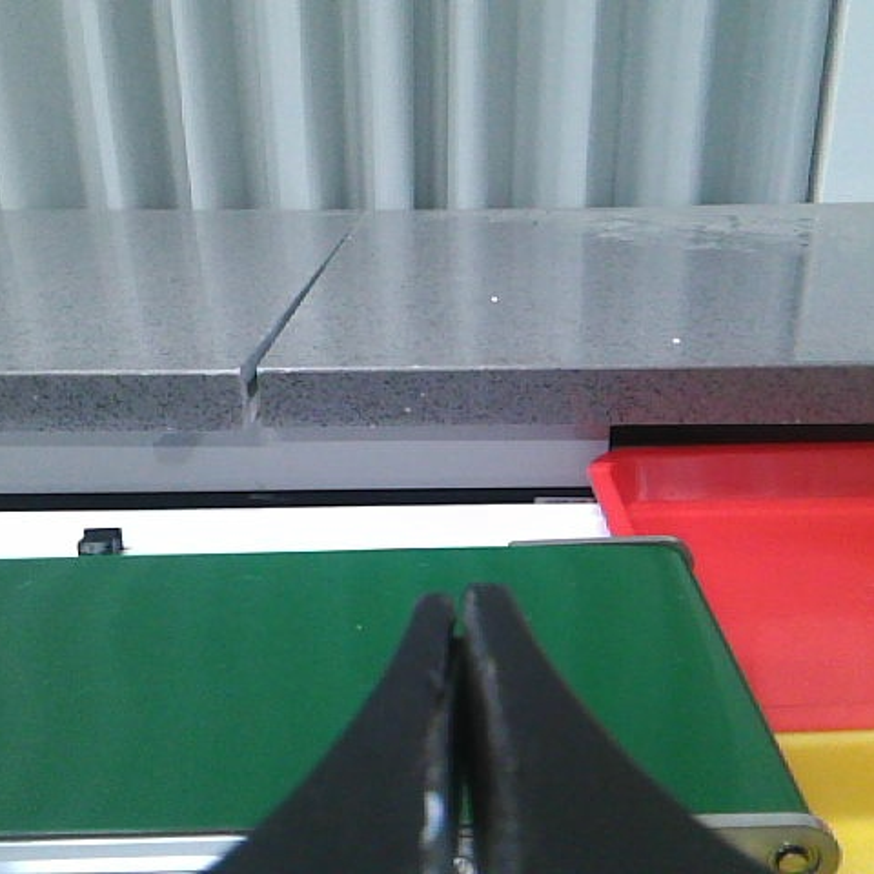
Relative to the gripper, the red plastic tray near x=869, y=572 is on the right.
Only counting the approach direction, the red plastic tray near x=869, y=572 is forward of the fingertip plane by 319 millimeters.
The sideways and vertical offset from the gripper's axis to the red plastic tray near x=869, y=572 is 220 millimeters right and 175 millimeters down.
